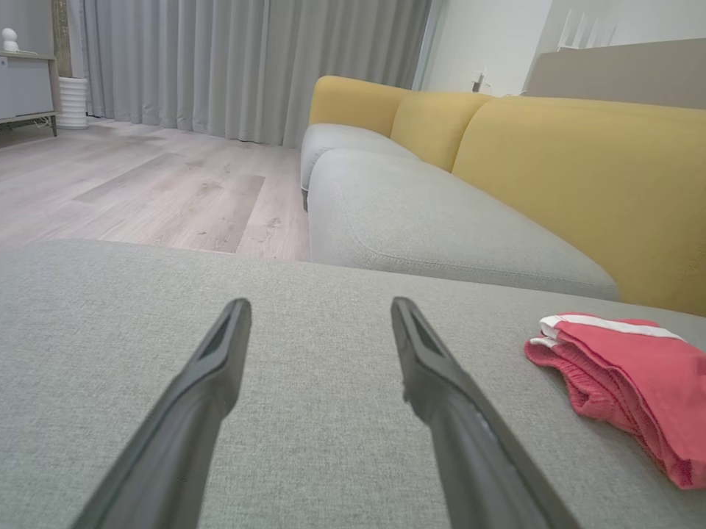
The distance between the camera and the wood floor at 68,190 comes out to 145.4 centimeters.
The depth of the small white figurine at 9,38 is 196.9 centimeters.
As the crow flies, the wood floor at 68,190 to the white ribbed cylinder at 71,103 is 154.8 centimeters.
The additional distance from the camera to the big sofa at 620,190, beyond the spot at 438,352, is 74.2 centimeters.
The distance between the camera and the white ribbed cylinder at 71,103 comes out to 244.2 centimeters.
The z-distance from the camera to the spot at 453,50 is 267.5 centimeters.
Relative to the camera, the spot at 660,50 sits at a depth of 113.4 centimeters.
